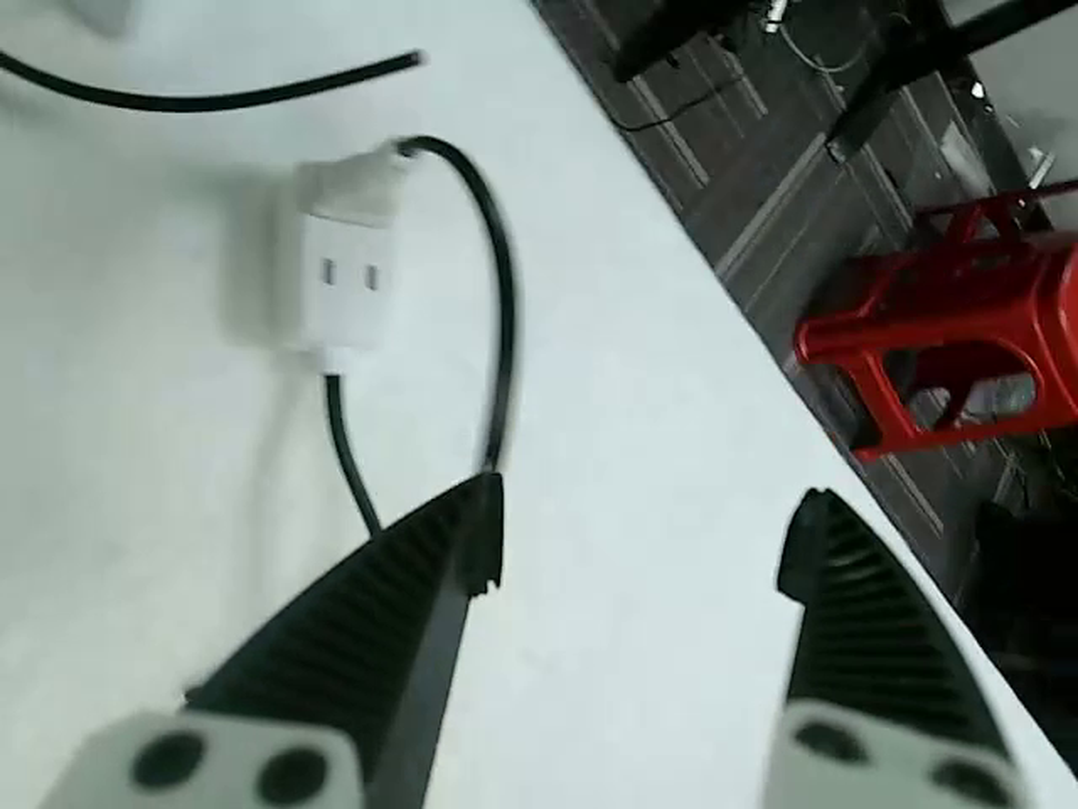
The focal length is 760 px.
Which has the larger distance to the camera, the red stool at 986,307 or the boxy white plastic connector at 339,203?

red stool

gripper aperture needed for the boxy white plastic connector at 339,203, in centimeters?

3.0

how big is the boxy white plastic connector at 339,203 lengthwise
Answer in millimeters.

57

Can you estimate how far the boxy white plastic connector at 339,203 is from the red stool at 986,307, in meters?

1.335

